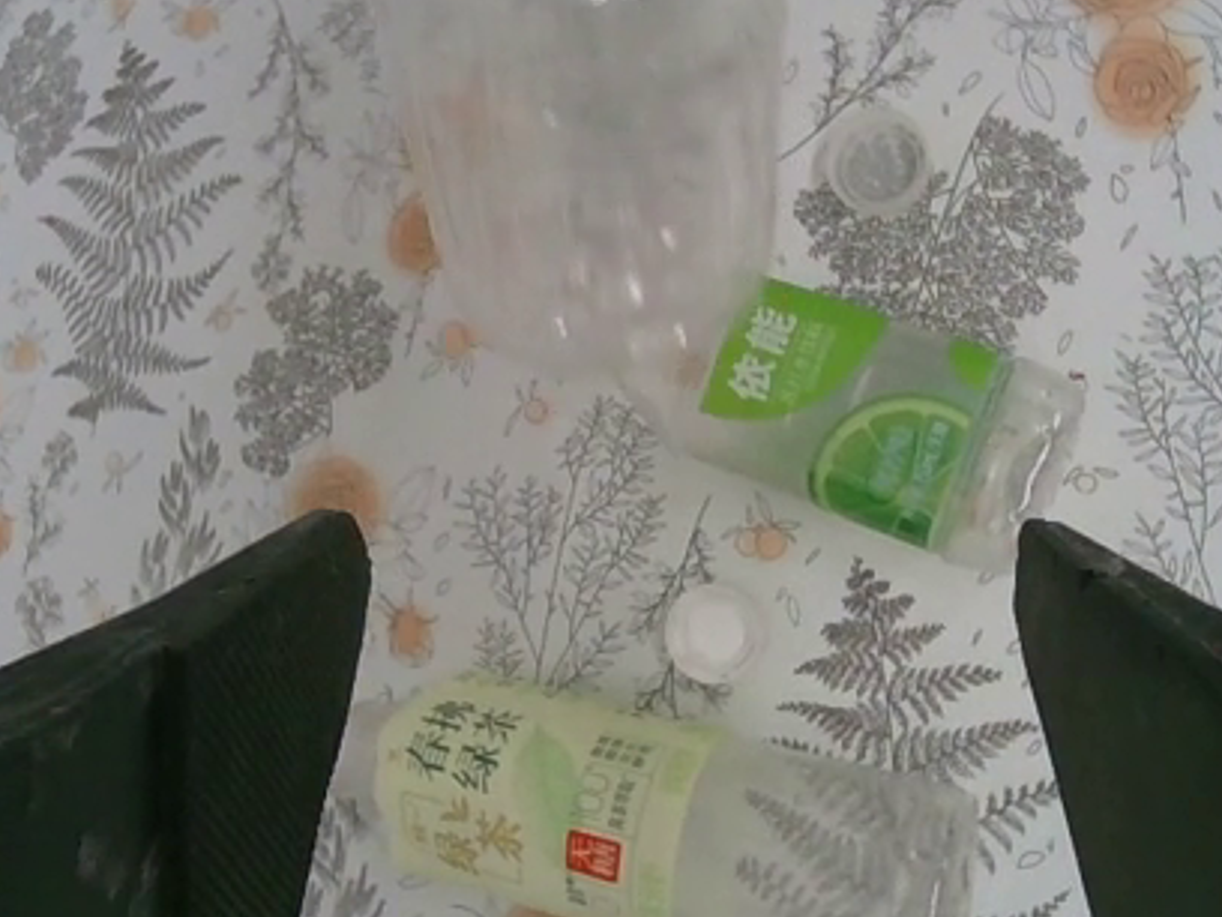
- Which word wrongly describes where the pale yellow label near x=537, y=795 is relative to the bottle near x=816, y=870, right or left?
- right
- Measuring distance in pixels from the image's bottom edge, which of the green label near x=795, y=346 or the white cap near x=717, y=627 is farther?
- the green label
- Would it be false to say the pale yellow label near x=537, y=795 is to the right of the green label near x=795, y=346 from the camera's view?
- yes
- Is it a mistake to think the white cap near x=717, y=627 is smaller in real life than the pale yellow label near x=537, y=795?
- no
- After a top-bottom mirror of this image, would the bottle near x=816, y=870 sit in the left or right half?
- right
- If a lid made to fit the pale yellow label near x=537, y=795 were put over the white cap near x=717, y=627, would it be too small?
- no
